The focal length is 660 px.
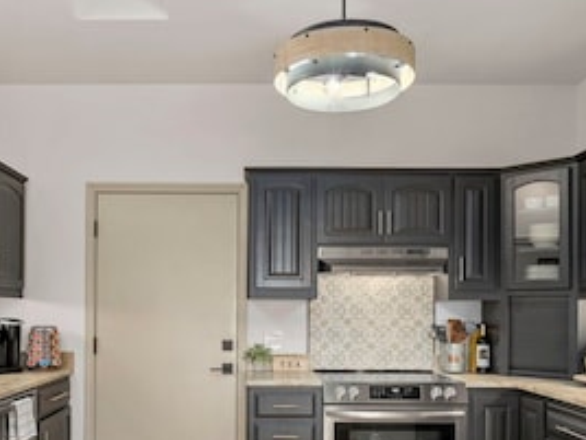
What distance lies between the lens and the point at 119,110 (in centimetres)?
430

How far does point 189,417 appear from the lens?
4016mm

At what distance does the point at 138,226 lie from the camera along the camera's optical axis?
4172 mm

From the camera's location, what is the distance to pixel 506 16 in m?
3.50

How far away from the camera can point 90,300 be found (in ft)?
13.4

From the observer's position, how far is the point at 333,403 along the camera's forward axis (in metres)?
3.47

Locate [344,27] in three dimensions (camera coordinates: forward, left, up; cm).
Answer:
(233, -16, 63)

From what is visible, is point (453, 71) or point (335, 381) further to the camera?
point (453, 71)

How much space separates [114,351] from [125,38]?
1863mm

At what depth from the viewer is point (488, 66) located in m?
4.18

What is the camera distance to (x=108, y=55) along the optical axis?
3835 mm

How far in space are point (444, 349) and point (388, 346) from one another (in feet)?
1.15

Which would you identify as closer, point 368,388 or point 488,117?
point 368,388

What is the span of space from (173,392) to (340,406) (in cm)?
116

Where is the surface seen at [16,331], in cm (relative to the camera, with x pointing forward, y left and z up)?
(378, 167, -67)

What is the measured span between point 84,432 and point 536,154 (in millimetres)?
3416

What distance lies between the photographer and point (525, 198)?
3933 mm

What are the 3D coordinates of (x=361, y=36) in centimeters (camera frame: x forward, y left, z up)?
(228, -21, 59)

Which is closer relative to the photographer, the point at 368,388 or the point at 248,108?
the point at 368,388

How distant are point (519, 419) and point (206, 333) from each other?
1.88 m

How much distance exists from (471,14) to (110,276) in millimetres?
2527
